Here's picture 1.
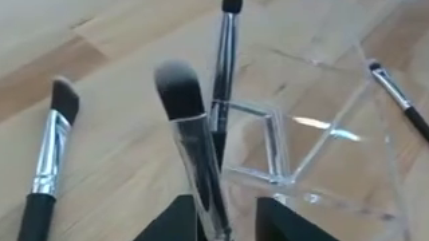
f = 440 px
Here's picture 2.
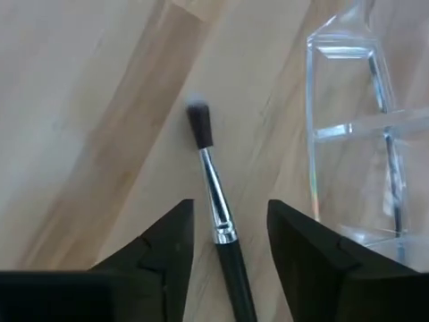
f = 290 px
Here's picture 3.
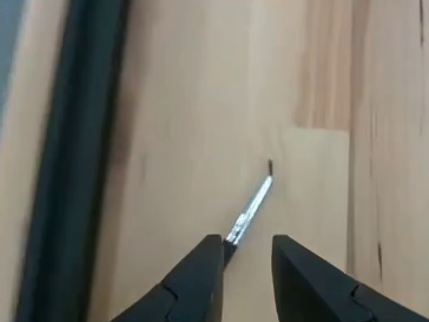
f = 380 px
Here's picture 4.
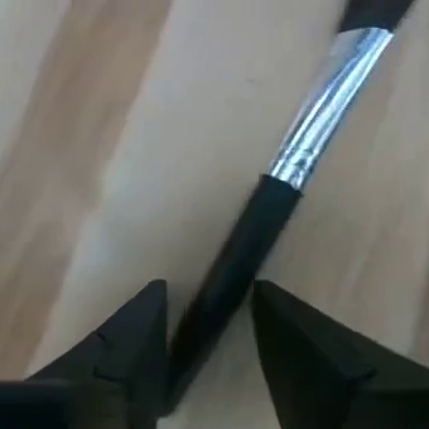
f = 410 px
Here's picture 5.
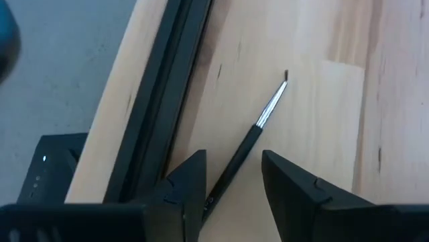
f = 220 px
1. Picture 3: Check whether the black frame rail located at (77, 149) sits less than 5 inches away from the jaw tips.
yes
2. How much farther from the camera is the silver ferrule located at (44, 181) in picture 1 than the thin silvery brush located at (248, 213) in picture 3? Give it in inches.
2.2 inches
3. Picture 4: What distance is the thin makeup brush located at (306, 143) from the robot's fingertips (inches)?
1.9 inches
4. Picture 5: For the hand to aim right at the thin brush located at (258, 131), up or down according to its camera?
up
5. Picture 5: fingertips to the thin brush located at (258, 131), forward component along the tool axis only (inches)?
0.2 inches
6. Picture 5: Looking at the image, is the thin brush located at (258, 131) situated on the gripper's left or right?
right
